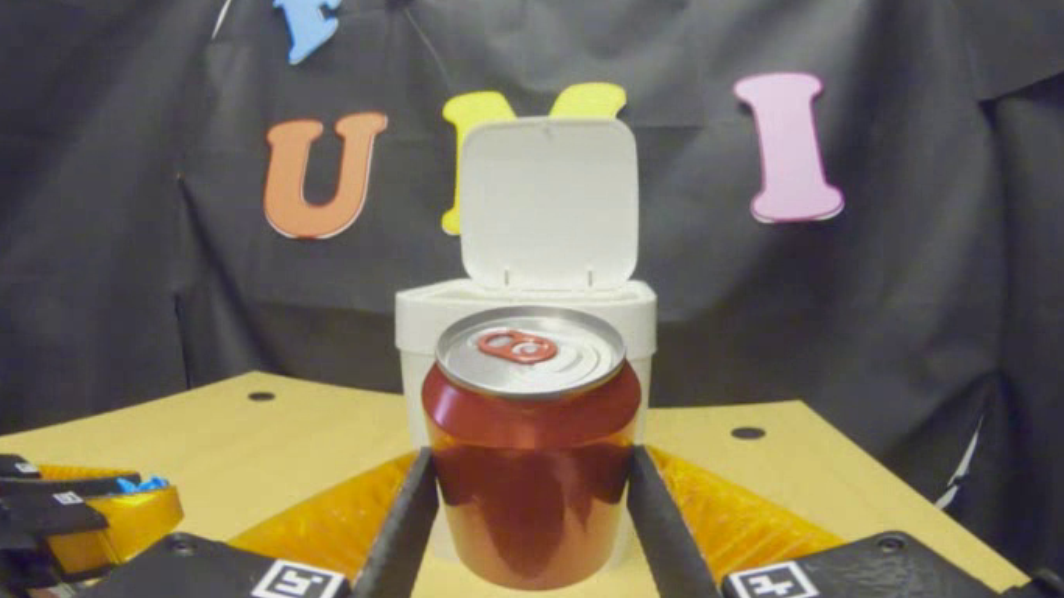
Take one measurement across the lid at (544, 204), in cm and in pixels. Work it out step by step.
Actual size: about 19.5 cm
Endpoints: (460, 204), (637, 204)
Size in the image = 637 - 460 = 177 px
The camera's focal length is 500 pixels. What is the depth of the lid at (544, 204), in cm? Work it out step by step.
Depth = focal length * actual size / size in the image = 500 * 19.5 / 177 = 55.1 cm
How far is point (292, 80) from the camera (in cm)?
107.2
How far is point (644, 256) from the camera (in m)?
0.851
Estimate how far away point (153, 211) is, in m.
0.953
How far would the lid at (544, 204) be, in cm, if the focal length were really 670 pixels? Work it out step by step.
Depth = focal length * actual size / size in the image = 670 * 19.5 / 177 = 73.8 cm
